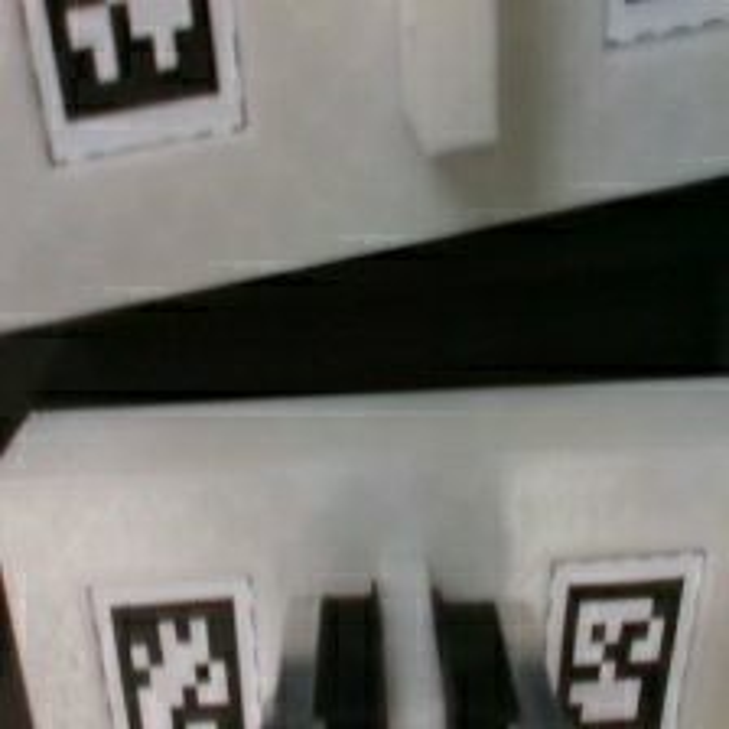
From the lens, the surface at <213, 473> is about 67 mm away.
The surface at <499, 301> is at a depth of 90 mm.
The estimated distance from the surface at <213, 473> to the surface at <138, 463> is 10 mm.
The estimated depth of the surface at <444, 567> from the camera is 72 mm.
